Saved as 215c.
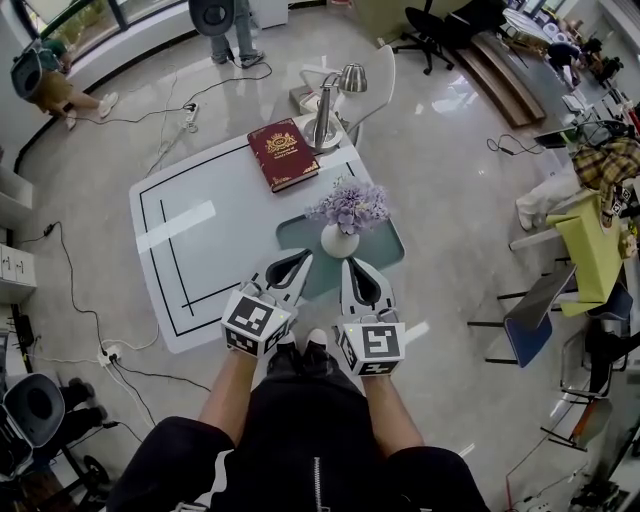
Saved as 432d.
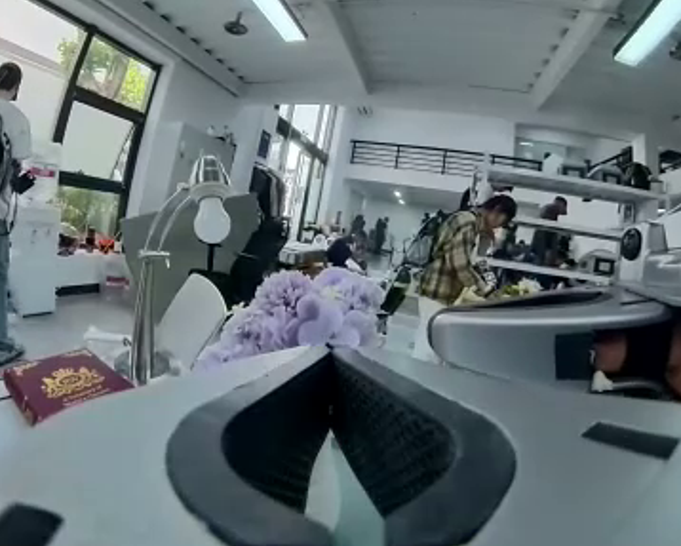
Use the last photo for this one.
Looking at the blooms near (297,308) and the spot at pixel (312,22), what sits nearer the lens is the blooms near (297,308).
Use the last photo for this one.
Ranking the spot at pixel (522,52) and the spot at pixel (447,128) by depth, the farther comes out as the spot at pixel (447,128).
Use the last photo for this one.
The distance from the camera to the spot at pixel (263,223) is 3.13 meters.
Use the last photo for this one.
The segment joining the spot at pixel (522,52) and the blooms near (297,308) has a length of 3.04 meters.
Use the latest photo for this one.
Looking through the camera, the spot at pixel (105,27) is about 1.58 meters away.
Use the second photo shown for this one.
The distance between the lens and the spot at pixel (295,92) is 3.18 meters.
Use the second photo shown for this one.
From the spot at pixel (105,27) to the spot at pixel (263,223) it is 2.66 meters.
